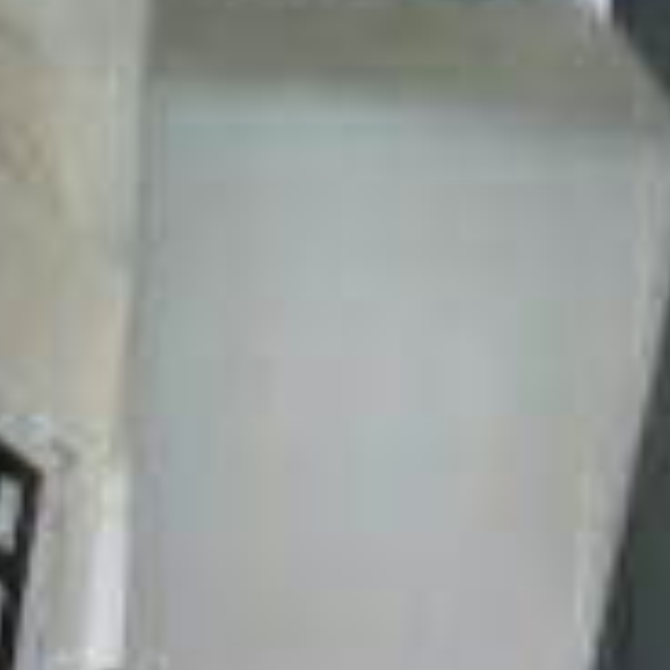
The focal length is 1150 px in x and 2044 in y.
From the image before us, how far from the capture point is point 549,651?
0.088m

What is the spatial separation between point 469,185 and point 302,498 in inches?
0.69

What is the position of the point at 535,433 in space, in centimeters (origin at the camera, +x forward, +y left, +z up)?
(8.0, -1.4, -0.4)

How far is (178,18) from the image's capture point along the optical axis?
76 millimetres

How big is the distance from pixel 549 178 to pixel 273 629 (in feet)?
0.091

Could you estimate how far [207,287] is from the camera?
0.238 ft

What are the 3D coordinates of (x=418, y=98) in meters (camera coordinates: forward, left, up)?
(0.071, -0.005, 0.008)

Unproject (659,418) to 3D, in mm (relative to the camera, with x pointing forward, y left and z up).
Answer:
(227, -63, -9)

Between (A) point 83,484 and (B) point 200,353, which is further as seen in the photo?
(A) point 83,484

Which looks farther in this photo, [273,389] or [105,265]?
[105,265]

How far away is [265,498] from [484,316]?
0.017 meters

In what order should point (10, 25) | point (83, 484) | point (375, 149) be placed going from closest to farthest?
point (375, 149)
point (83, 484)
point (10, 25)

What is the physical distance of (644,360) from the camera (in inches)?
3.11

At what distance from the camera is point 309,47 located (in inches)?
2.96

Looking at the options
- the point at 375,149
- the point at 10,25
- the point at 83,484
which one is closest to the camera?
the point at 375,149

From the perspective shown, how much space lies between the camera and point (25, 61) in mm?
166

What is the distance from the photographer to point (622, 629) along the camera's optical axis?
24.9 cm

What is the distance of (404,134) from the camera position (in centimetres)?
7.1

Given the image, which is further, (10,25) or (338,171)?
(10,25)

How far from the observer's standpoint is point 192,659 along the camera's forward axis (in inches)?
3.31
